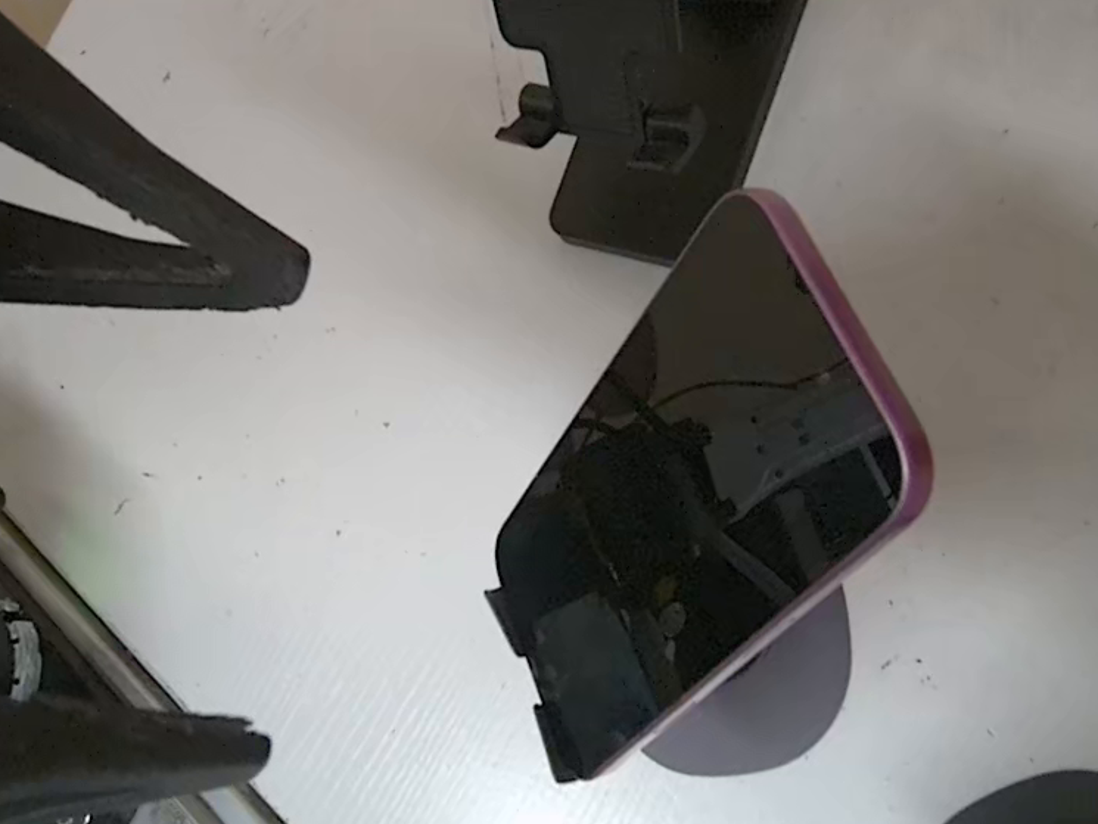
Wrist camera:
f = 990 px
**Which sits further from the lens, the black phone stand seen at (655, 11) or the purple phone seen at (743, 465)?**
The black phone stand.

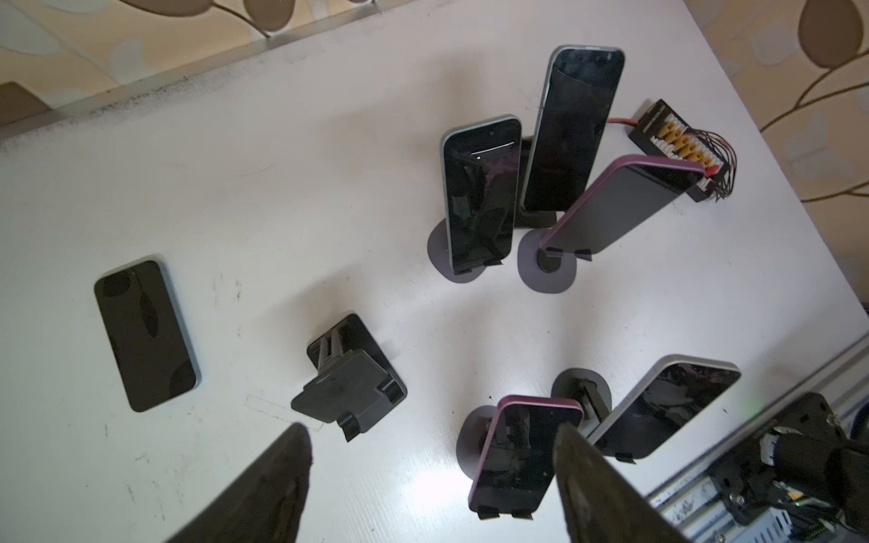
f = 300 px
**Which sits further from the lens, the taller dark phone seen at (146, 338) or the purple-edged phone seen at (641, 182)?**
The taller dark phone.

